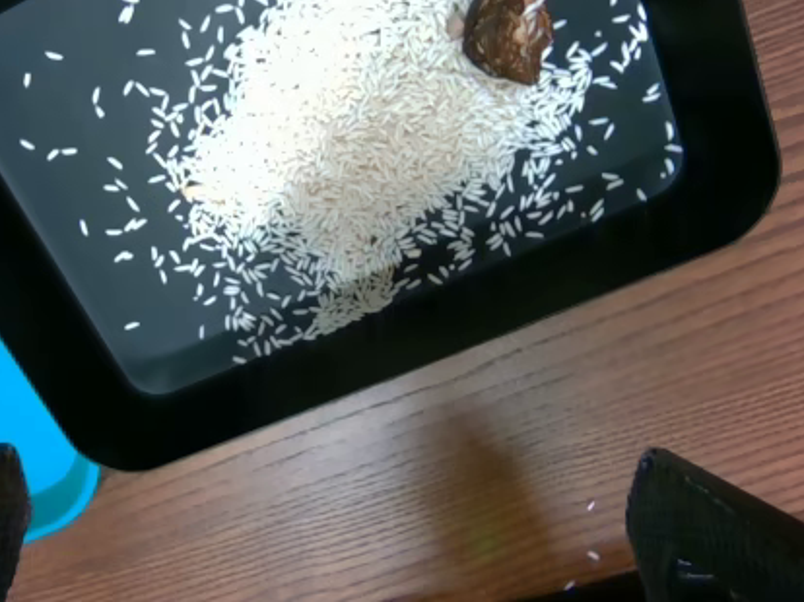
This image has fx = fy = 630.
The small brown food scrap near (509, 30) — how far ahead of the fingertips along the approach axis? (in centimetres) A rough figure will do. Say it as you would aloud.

fourteen centimetres

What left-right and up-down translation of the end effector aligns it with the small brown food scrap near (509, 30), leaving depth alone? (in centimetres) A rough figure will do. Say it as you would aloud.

right: six centimetres, up: five centimetres

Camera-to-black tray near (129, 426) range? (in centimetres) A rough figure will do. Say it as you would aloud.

twenty-six centimetres

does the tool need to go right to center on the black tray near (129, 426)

no

